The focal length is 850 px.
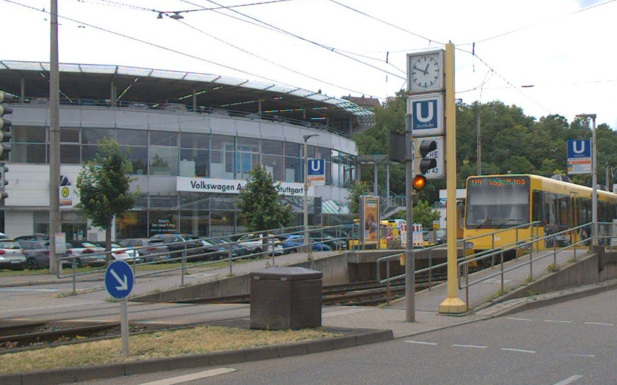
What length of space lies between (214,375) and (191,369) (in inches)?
14.7

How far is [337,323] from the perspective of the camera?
44.3 ft

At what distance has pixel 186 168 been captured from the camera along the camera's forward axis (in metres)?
64.8

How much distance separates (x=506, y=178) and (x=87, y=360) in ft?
71.6

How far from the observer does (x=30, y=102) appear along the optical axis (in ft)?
205

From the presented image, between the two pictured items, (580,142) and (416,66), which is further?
(580,142)

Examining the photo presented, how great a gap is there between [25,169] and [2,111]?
496 centimetres

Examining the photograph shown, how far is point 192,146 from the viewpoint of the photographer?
67.5 m

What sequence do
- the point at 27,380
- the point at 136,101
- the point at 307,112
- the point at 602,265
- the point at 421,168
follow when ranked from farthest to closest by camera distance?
the point at 307,112 → the point at 136,101 → the point at 602,265 → the point at 421,168 → the point at 27,380

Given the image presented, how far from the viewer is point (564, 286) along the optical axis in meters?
21.4

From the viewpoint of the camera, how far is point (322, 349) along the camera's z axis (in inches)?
414

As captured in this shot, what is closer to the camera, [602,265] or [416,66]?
[416,66]

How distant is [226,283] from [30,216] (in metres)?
39.3

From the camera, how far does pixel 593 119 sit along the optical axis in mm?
25409

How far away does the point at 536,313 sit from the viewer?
627 inches

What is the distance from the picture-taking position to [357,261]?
29.4 m

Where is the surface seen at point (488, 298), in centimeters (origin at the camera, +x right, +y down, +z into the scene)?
(367, 206, 1700)

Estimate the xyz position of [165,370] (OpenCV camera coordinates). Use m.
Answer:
(-1.46, 1.74, 8.76)

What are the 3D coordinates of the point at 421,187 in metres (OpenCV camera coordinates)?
(1.90, -0.09, 14.06)

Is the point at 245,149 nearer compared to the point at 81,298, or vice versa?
the point at 81,298

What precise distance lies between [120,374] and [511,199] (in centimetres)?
2177

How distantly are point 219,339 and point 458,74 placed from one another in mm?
7511

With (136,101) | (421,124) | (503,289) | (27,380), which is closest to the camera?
(27,380)
